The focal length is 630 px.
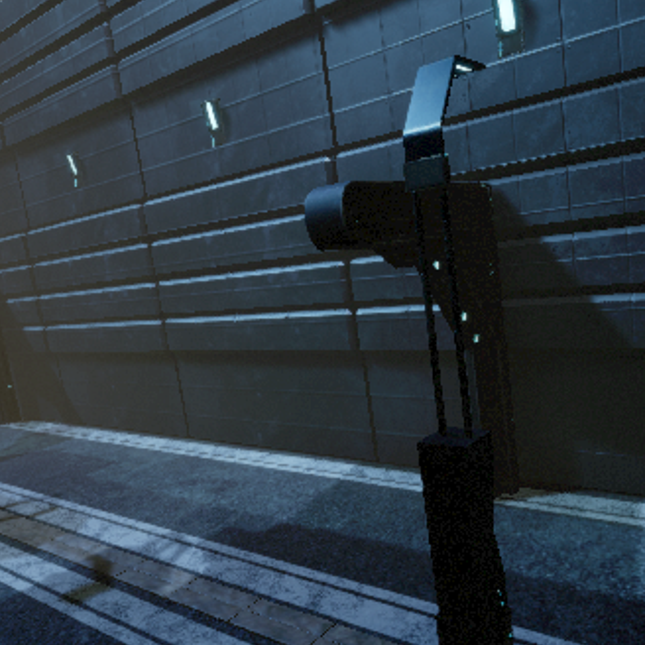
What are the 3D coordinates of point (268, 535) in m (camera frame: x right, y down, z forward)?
(-0.80, 3.34, 9.79)

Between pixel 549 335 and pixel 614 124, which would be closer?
pixel 614 124

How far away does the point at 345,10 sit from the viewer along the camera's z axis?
11.0 meters

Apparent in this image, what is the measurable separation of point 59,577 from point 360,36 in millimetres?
9838

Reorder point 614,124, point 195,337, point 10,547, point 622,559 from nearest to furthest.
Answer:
point 622,559, point 614,124, point 10,547, point 195,337

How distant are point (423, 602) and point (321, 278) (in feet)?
21.4

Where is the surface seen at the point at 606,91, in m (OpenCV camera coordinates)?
(3.82, -3.07, 8.20)

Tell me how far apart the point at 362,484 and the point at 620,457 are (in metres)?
4.47

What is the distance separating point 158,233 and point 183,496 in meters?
6.33

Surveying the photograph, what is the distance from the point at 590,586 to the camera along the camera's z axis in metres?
6.94

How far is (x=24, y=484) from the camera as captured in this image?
14.6m

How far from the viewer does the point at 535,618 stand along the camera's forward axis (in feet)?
21.5

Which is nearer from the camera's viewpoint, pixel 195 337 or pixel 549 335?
pixel 549 335

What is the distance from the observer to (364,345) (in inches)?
460

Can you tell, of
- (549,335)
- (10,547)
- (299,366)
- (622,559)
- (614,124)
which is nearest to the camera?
(622,559)

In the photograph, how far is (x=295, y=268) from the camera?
12.6 metres

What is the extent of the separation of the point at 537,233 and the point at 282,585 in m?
6.23

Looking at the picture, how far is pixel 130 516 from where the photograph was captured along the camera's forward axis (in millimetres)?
11587

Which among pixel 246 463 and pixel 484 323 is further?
pixel 246 463

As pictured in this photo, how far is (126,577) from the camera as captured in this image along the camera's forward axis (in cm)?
915

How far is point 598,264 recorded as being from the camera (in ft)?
28.3

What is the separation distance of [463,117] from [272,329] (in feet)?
18.8

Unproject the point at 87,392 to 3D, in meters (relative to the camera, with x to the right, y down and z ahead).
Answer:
(-6.83, 2.11, 19.27)
